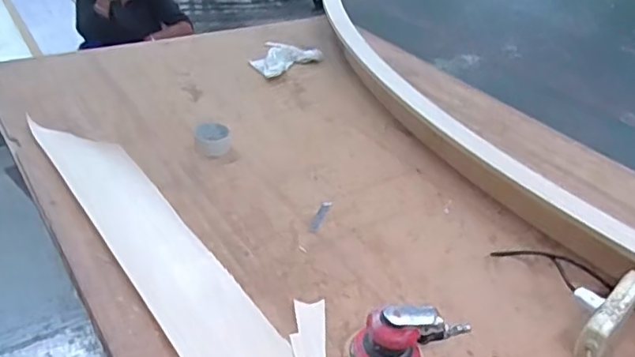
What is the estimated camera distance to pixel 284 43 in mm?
1719

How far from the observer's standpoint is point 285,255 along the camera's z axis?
978mm

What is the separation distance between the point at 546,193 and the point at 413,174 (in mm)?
302

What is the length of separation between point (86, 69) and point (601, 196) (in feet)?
4.326

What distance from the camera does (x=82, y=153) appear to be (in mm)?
1143

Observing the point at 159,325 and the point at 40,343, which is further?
the point at 40,343

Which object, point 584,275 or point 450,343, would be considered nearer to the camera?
point 450,343

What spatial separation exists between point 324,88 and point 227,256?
720mm

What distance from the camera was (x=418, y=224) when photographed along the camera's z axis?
107.7cm

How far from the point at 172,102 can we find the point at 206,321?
71.7 cm

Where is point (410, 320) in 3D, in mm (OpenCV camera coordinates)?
(128, 195, 764)

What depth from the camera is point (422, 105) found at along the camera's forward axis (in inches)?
50.40

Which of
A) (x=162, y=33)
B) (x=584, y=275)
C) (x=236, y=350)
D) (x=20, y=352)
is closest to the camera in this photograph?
(x=236, y=350)

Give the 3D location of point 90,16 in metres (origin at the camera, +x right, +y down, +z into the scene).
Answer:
(-0.969, -0.689, 2.366)

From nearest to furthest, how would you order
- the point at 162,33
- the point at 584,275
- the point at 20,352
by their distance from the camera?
1. the point at 584,275
2. the point at 20,352
3. the point at 162,33

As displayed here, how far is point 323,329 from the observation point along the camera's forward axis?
0.849 metres

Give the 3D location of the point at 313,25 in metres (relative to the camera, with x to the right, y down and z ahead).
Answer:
(-0.012, -0.501, 1.816)

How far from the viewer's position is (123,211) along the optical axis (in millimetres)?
1012

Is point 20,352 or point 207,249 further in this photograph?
point 20,352

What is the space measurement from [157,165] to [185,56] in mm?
595

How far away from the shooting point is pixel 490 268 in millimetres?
995

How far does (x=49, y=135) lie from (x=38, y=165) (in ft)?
0.334

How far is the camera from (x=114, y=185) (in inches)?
42.04
